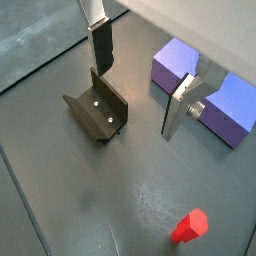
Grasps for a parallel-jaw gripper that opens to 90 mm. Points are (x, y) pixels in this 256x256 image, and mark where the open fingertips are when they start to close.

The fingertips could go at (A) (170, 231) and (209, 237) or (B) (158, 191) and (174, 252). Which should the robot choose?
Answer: A

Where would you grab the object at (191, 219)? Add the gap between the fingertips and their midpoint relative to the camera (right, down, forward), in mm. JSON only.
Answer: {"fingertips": [[180, 206], [199, 250]], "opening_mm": 43, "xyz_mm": [84, 98, 203]}

